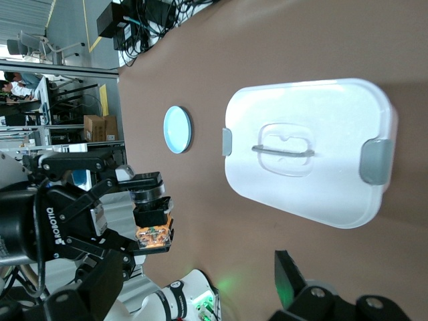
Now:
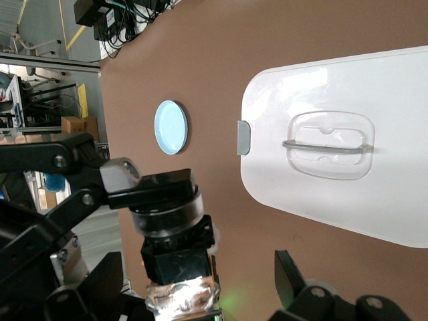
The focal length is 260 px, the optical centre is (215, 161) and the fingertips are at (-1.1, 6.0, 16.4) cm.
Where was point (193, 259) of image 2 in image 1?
[157, 215]
